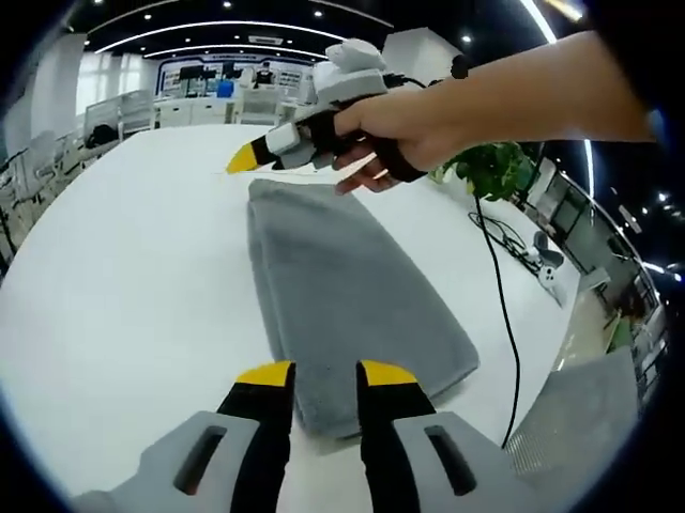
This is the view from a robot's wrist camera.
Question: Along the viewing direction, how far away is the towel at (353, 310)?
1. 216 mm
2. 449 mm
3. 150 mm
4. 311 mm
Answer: 1.

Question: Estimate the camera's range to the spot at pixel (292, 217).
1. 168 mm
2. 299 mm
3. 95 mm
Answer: 2.

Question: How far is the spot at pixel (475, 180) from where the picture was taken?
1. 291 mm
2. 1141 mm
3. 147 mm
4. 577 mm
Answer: 4.

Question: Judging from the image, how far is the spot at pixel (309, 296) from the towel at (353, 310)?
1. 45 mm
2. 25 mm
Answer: 1.

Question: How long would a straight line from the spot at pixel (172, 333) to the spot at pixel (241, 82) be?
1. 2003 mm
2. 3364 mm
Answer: 2.

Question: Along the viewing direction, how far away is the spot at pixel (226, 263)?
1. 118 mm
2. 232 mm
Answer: 2.

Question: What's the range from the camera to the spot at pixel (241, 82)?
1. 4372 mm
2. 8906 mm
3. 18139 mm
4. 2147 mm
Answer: 4.

